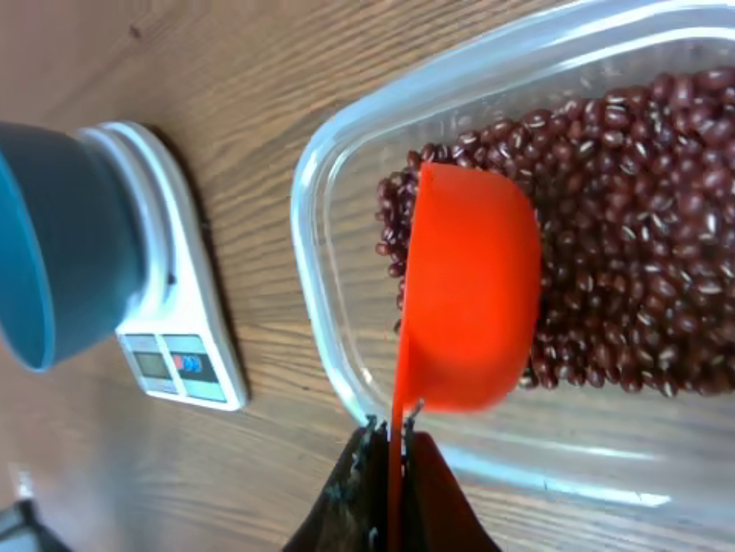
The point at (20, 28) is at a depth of 50.3cm.
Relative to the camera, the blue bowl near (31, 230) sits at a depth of 27.7cm.
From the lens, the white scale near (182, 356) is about 38.6cm away.
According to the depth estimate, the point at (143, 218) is 33.2cm from the camera.
